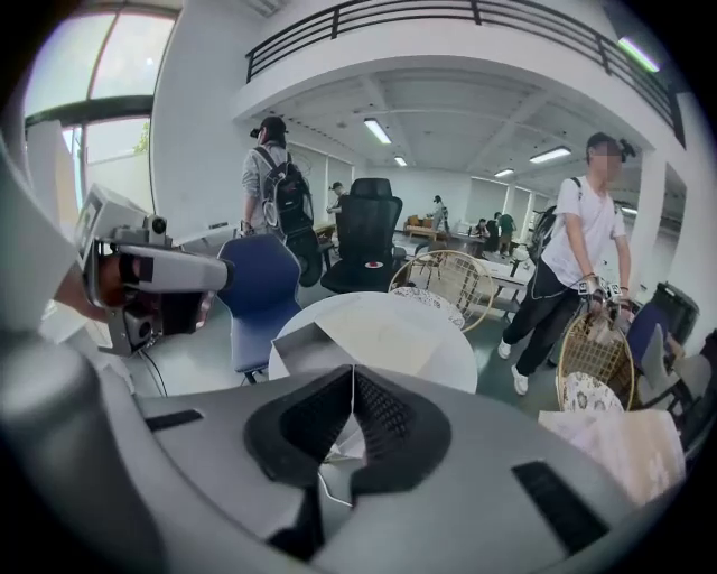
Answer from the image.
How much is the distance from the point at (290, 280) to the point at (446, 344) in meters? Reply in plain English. They're about 0.82 m apart.
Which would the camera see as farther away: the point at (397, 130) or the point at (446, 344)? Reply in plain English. The point at (397, 130) is the more distant one.
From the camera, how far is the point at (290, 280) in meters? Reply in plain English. Depth: 0.92 m.
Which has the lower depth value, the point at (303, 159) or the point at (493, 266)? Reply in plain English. the point at (493, 266)
